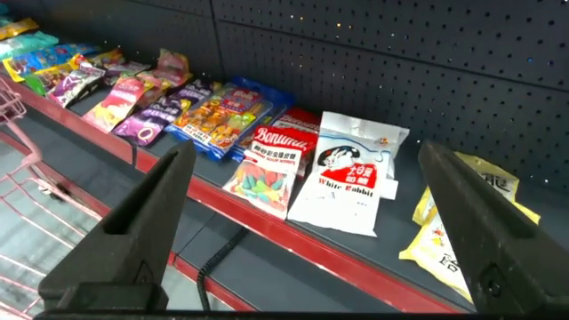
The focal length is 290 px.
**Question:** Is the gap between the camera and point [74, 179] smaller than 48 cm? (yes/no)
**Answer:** No.

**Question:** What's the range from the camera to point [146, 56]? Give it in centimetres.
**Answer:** 90.6 cm.

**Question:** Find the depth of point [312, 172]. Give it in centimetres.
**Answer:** 49.8 cm.

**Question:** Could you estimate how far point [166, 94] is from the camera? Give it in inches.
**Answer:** 29.6 in.

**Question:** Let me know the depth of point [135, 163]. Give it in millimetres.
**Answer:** 625 mm.

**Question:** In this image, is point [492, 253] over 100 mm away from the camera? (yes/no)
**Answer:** No.

